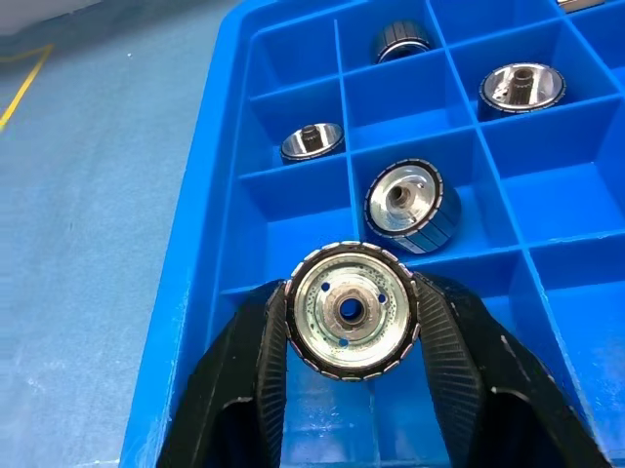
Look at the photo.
(1) 50 mm: is the shiny toothed roller at (413, 209) wider than that?
Solution: no
(2) What depth would a depth sensor at the camera report for the shiny toothed roller at (413, 209)? I need it in millimetres.
Solution: 146 mm
